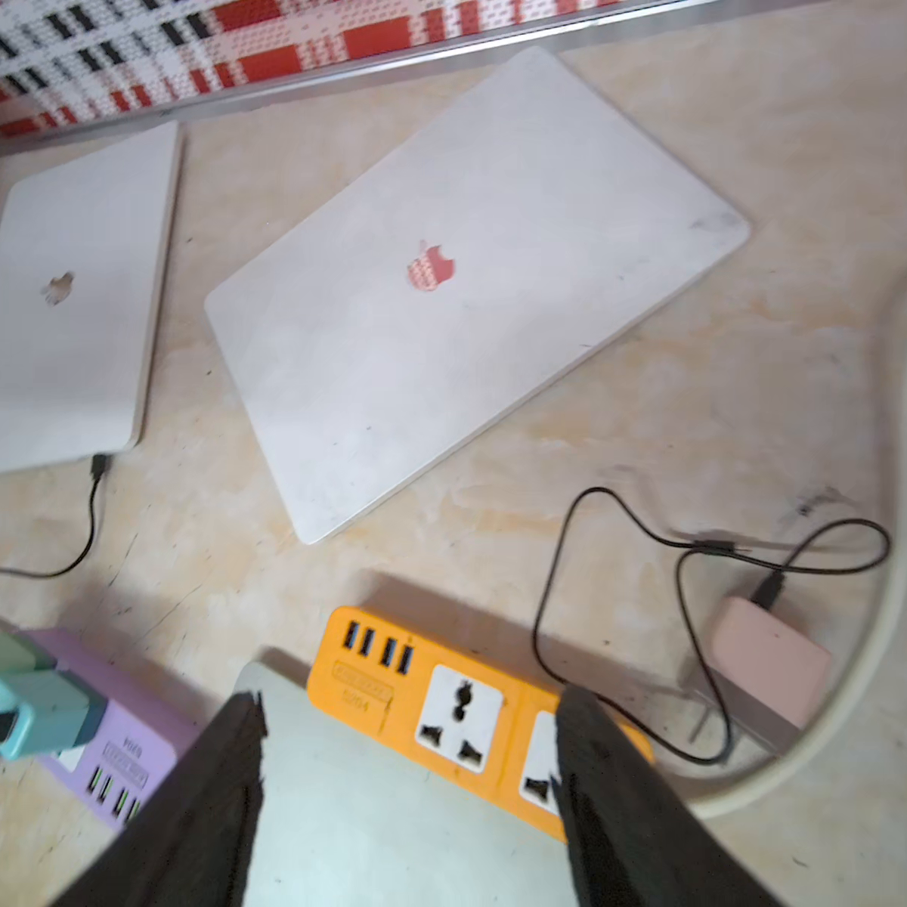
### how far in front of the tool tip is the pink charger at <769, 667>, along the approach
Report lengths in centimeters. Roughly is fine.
9 cm

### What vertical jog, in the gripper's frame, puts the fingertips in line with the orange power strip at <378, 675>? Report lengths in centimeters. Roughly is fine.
12 cm down

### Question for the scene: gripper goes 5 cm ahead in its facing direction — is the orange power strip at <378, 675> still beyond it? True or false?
True

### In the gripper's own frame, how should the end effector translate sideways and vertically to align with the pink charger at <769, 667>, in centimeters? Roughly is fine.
15 cm right and 8 cm down

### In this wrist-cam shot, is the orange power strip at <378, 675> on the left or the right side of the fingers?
Left

